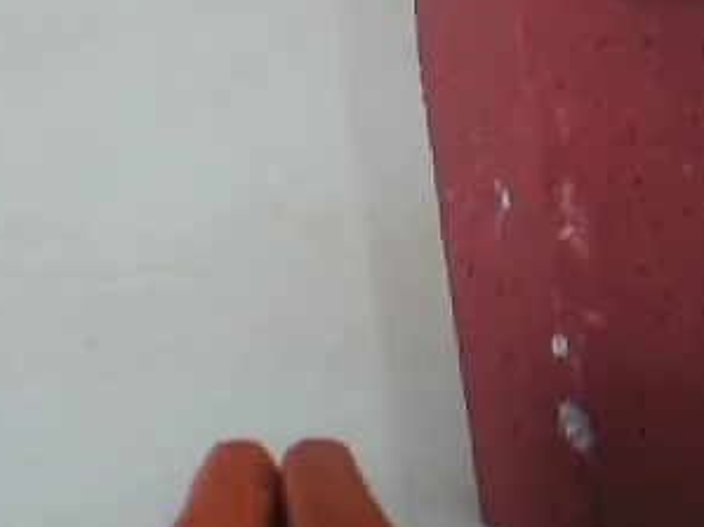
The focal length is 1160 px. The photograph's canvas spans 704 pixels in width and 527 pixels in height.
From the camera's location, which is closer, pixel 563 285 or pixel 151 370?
pixel 563 285

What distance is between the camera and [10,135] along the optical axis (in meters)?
0.223

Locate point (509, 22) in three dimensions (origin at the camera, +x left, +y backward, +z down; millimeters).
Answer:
(-28, -208, -43)

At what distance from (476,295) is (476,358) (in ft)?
0.042

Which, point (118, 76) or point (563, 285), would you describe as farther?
point (118, 76)

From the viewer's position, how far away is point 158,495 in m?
0.224

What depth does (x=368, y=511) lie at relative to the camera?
10.0cm

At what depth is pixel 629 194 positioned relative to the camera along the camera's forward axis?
20.7 centimetres

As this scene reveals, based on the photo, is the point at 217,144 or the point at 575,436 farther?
the point at 217,144

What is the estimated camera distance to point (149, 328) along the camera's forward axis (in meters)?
0.226

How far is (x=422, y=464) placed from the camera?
23.8 centimetres

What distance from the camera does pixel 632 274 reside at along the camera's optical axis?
205mm

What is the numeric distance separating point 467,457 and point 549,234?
2.37 inches

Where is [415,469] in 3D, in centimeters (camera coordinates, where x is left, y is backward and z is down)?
(-1.3, -23.8, 4.2)

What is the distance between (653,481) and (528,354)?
3.0 cm

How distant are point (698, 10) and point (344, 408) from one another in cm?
10.1

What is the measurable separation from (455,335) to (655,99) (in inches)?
2.50

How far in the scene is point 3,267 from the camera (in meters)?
0.220

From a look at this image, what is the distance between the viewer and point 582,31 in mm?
208

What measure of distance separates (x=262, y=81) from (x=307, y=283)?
43mm

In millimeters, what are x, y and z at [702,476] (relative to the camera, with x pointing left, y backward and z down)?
(-59, -203, 36)
